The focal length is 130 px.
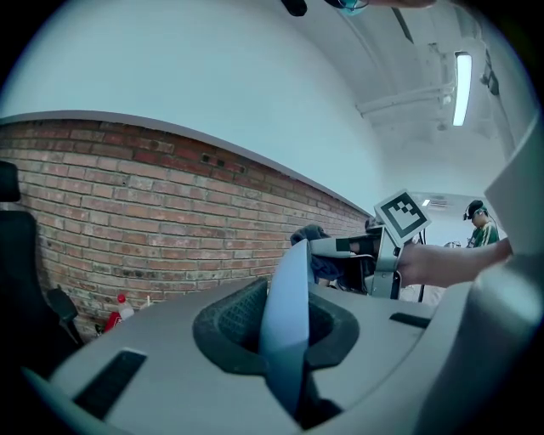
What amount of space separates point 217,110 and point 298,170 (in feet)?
1.689

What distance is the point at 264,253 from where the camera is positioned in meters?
0.819

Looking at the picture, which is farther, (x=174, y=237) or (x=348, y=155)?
(x=348, y=155)

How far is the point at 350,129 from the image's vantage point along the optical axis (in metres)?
1.067

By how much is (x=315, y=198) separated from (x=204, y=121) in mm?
956

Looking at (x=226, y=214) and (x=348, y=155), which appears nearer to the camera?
(x=226, y=214)

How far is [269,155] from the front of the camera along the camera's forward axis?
596mm

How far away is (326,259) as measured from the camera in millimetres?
200

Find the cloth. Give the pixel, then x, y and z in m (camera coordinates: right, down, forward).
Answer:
(326, 269), at (0.092, 0.089, 0.197)

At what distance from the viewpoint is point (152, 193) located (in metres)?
0.443

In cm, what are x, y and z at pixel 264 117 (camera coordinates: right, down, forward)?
(-3.5, -49.5, 54.6)

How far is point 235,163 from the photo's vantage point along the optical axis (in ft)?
2.134

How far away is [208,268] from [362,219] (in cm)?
224.6

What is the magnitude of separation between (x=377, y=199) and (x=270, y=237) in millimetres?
2038

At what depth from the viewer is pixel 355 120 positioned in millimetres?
1155

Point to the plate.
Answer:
(287, 327)

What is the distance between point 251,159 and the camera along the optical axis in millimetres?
644

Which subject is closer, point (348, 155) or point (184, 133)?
point (184, 133)

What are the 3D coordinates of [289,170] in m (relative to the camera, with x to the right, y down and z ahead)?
(0.101, -0.266, 0.706)
